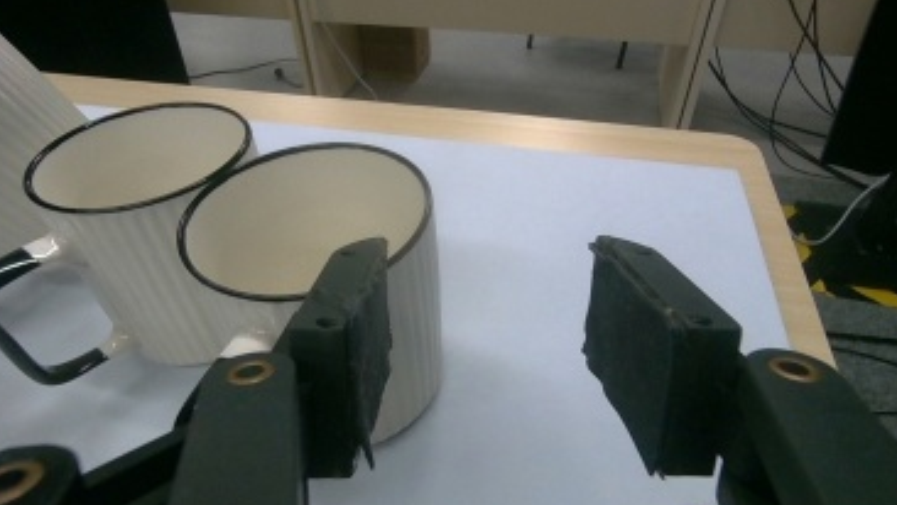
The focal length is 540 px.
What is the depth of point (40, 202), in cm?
19.2
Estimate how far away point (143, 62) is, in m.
1.43
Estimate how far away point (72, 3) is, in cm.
128.5
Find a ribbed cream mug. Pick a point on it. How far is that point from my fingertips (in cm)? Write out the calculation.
Where the fingertips would meet: at (485, 274), depth ≈ 11.2 cm
Ribbed cream mug: at (116, 177), depth ≈ 24.7 cm
Forward = object depth − fingertip depth = 24.7 − 11.2 = 13.5 cm
Right of the fingertips ≈ -16.1 cm
Down from the fingertips ≈ -3.7 cm
Straight-line distance = √(forward² + right² + down²) = √(13.5² + (-16.1)² + (-3.7)²) = 21.3 cm
